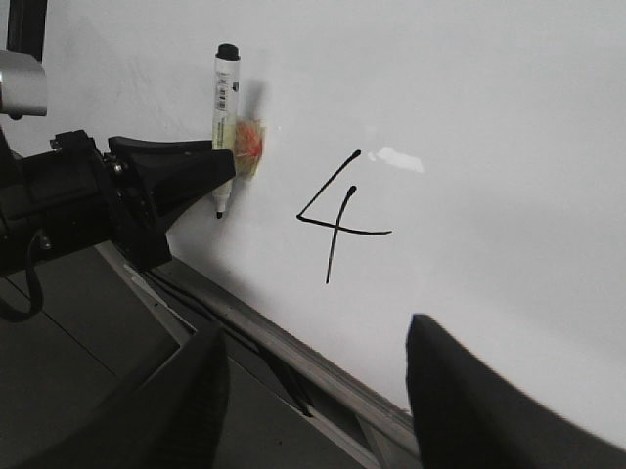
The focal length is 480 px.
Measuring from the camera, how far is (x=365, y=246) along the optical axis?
29.6cm

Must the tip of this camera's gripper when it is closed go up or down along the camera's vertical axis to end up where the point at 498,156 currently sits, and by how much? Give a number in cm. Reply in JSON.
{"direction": "up", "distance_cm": 6.5}

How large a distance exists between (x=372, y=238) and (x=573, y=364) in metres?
0.123

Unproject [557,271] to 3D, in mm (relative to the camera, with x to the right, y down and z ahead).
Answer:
(111, 22, 222)

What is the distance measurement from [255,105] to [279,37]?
0.050 m

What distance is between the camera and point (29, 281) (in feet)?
0.971

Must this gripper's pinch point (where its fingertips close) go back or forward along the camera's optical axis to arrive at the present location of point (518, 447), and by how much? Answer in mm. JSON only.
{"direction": "back", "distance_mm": 53}

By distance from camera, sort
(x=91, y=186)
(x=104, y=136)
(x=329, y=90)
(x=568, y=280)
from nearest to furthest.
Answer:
(x=568, y=280) → (x=91, y=186) → (x=329, y=90) → (x=104, y=136)

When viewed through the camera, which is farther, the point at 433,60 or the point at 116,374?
the point at 116,374

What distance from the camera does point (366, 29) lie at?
0.284 metres

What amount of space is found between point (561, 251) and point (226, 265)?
253 millimetres

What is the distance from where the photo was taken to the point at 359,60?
289mm

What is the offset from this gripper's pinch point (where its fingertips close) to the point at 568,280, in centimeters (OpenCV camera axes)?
(11.4, -0.6, 10.2)

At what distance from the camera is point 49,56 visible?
596 mm

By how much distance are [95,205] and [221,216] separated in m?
0.107

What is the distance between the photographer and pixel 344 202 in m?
0.305

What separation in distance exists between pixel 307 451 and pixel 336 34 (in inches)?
42.82

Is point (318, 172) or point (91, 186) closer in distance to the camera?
point (91, 186)

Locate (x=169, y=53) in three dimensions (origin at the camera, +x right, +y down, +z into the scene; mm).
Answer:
(-130, -151, 425)

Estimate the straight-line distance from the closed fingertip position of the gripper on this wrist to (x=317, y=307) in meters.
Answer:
0.210

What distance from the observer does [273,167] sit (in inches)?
13.65

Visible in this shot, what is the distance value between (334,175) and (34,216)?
17.9 cm

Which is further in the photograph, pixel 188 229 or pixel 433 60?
pixel 188 229

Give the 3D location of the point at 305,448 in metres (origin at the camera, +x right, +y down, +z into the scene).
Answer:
(-0.027, 0.542, 1.162)

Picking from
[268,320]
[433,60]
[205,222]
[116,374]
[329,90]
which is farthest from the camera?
[116,374]

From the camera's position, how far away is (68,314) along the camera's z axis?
3.784ft

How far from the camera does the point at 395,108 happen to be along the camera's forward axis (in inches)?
10.82
